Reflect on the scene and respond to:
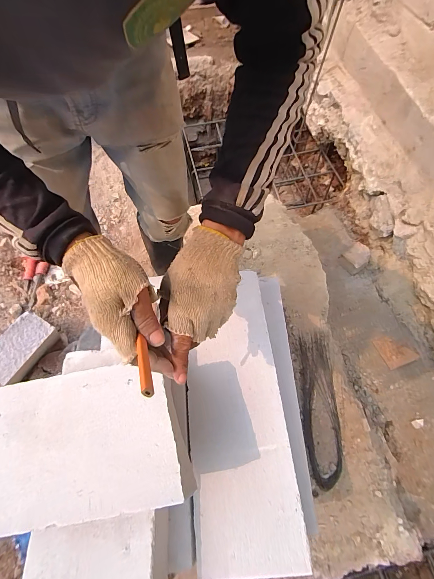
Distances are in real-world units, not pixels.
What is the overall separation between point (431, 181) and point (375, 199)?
8.77 inches

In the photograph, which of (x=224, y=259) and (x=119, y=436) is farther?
(x=119, y=436)

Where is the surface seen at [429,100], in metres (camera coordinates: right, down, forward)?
(0.843, -0.749, 1.127)

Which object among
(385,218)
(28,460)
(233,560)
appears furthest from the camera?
(385,218)

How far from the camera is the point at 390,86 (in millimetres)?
1244

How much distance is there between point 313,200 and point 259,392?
1.790 meters

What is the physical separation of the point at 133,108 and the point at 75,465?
1.870 ft

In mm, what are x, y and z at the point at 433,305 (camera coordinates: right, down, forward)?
(857, 63, 1127)

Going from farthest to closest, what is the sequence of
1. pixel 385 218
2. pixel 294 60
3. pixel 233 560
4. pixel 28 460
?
pixel 385 218, pixel 233 560, pixel 28 460, pixel 294 60

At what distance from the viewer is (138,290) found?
0.289m

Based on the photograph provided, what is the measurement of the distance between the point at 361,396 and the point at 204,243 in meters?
1.129

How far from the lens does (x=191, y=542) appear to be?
517 millimetres

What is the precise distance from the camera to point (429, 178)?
1.122 metres

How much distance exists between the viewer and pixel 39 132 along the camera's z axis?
0.468 m

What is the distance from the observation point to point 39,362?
93.7cm

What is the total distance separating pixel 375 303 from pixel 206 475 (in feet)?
3.662

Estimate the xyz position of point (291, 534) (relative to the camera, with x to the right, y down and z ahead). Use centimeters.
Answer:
(13.0, 43.0, 49.9)

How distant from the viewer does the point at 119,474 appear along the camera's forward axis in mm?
398

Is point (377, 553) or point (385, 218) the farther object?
point (385, 218)

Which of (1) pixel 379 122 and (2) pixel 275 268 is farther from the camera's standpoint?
(1) pixel 379 122

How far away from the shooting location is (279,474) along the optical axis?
21.34 inches

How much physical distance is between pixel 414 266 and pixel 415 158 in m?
0.444

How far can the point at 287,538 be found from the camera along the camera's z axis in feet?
1.632
